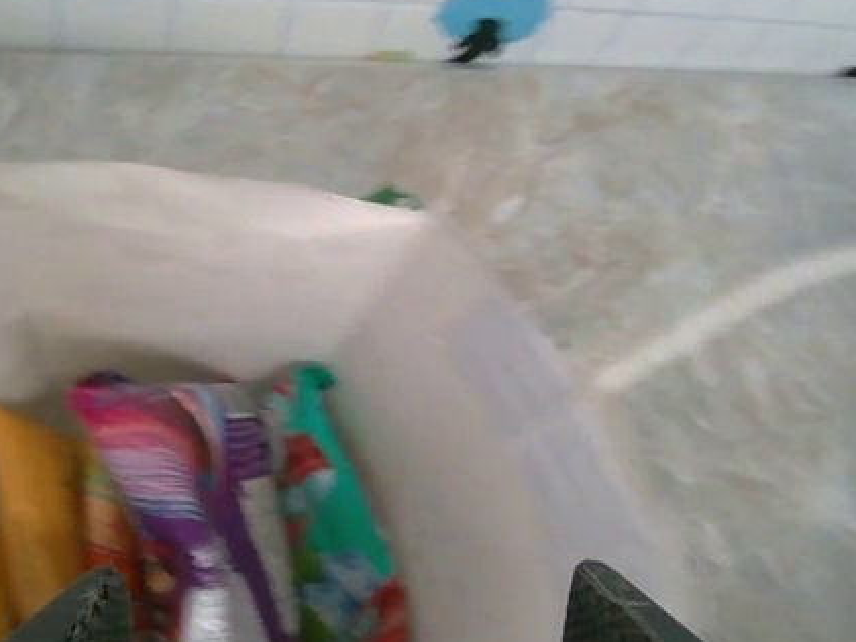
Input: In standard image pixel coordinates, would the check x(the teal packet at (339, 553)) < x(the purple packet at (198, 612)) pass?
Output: no
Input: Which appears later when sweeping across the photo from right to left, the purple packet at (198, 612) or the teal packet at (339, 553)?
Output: the purple packet
